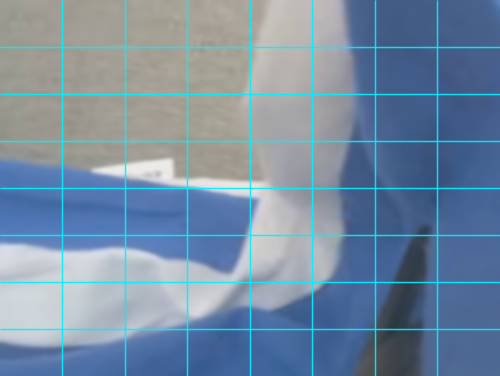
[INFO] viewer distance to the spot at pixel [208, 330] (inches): 6.9
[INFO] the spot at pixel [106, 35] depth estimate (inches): 10.4
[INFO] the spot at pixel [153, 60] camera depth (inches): 10.0
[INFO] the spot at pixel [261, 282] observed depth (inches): 7.0
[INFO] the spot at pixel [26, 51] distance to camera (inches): 10.5
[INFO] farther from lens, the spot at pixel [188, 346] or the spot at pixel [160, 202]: spot at pixel [160, 202]
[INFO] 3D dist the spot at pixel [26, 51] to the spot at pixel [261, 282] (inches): 5.7
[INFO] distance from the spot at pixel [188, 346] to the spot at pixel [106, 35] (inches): 5.5
